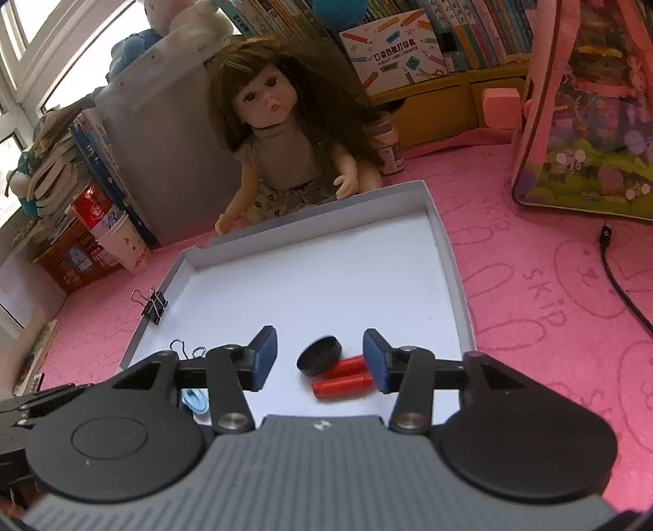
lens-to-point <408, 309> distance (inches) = 8
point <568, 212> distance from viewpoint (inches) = 8
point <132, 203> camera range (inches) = 18
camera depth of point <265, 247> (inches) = 13
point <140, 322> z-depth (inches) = 11
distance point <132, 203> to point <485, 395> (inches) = 22
